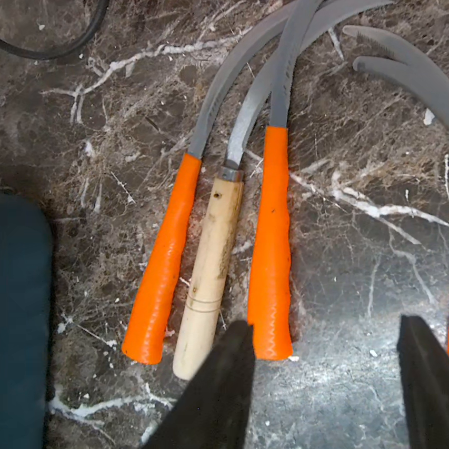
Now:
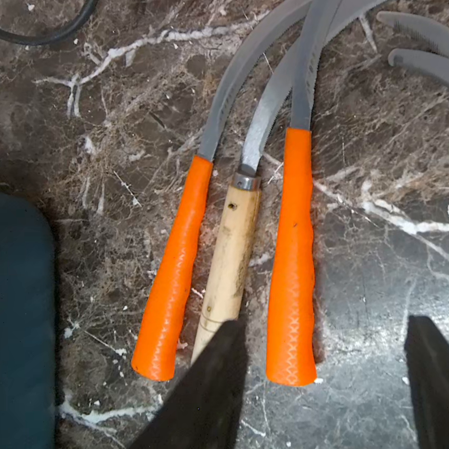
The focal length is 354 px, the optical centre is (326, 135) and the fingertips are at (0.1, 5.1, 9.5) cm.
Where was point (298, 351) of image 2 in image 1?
[275, 329]
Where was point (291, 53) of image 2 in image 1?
[271, 62]
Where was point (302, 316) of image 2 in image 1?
[279, 297]
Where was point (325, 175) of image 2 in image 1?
[300, 167]
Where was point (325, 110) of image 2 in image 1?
[299, 111]
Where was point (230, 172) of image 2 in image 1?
[217, 168]
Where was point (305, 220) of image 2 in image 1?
[282, 209]
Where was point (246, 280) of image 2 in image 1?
[230, 266]
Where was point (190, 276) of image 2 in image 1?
[178, 265]
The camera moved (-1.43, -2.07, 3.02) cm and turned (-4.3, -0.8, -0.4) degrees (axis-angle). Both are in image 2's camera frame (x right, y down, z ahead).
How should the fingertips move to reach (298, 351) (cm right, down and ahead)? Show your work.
Same point in image 1: (275, 329)
Lens distortion: small
Corrected for the turn = (275, 329) rotated by (4.3, 0.8, 0.4) degrees = (281, 295)
Parallax in y = 295 - 351 = -56 px
Pixels from centre = 295 - 135 = 160 px
Depth = (focal length * move down - pixels from centre * move ahead) / parallax = (354 * (-2.07) - 160 * 3.02) / (-56) = (-732.78 - 483.2) / (-56) = -1215.98 / (-56) = 21.7 cm
Right of the camera ~ -1.8 cm
Down from the camera ~ 12.3 cm
Offset = (right, down, depth) - fingertips = (-1.8, 12.3, 21.7) - (0.1, 5.1, 9.5) = (-1.9, 7.2, 12.2) cm
Would closing now pinch that exact spot? no
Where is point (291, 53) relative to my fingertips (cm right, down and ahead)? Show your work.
Same point in image 1: (271, 62)
Lens distortion: small
Corrected for the turn = (271, 62) rotated by (4.3, 0.8, 0.4) degrees = (276, 34)
Parallax in y = 34 - 53 = -19 px
Pixels from centre = 34 - 135 = -101 px
Depth = (focal length * move down - pixels from centre * move ahead) / parallax = (354 * (-2.07) - (-101) * 3.02) / (-19) = (-732.78 - (-305.02)) / (-19) = -427.76 / (-19) = 22.5 cm
Right of the camera ~ -2.2 cm
Down from the camera ~ -4.8 cm
Offset = (right, down, depth) - fingertips = (-2.2, -4.8, 22.5) - (0.1, 5.1, 9.5) = (-2.3, -9.9, 13.0) cm
Would closing now pinch that exact spot? no
